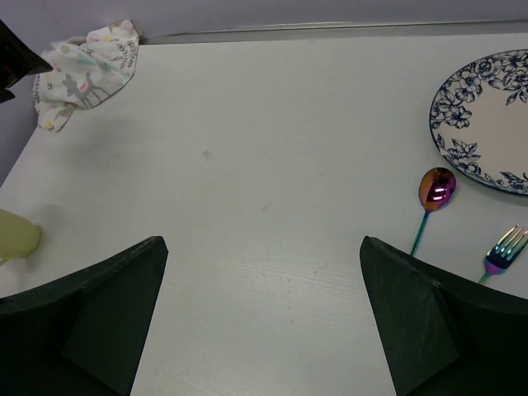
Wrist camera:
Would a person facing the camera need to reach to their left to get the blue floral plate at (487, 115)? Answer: Yes.
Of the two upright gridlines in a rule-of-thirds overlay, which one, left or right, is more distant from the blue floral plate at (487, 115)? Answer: Left.
